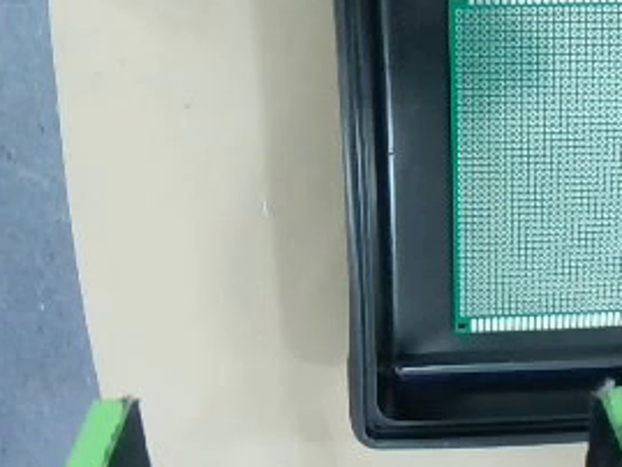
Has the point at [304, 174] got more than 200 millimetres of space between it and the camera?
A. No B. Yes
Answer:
B.
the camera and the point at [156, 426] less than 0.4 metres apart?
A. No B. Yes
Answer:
B.
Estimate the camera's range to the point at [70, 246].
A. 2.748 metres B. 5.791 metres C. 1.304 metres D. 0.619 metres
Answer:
C.
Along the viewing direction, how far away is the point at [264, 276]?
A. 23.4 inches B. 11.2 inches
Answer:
B.
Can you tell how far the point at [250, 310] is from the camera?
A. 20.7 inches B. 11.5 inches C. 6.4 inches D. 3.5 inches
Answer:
B.
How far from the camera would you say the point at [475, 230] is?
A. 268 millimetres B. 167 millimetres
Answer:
A.
